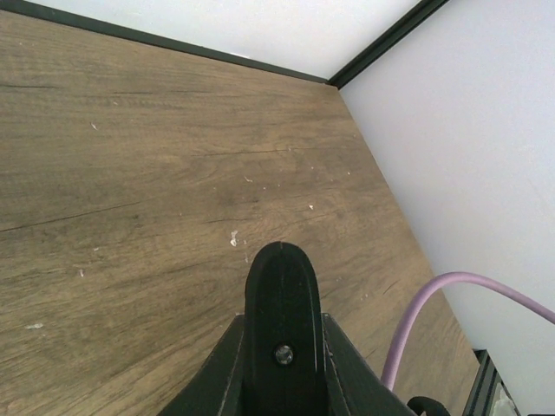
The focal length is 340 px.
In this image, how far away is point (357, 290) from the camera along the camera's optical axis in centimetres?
53.1

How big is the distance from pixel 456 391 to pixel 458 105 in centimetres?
56.7

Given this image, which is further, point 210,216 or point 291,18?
point 291,18

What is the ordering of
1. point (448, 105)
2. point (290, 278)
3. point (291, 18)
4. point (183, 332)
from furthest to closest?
point (448, 105)
point (291, 18)
point (183, 332)
point (290, 278)

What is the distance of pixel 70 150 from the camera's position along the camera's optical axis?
1.042 feet

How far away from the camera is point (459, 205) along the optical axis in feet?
2.453

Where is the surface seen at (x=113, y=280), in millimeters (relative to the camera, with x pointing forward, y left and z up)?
(294, 146, -61)

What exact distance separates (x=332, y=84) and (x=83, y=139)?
69.0 cm

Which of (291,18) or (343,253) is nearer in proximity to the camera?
(343,253)

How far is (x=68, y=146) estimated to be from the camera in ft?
1.044

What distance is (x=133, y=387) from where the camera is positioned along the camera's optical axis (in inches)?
10.62

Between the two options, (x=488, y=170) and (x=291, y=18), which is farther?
(x=488, y=170)

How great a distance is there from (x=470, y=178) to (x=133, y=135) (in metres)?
0.672

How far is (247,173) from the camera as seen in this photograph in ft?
1.556

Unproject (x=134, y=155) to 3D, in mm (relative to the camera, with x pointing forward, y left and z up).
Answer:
(363, 157, 60)

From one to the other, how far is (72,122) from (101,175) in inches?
2.40

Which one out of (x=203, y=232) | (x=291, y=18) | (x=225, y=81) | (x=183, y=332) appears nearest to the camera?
(x=183, y=332)

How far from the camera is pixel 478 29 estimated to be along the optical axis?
68.0 centimetres

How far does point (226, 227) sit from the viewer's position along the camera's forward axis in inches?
16.02

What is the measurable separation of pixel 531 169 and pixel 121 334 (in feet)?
2.469

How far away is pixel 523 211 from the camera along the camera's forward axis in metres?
0.677

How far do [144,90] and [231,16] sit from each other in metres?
0.216

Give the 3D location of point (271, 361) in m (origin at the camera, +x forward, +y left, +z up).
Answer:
(0.068, 0.002, -0.030)
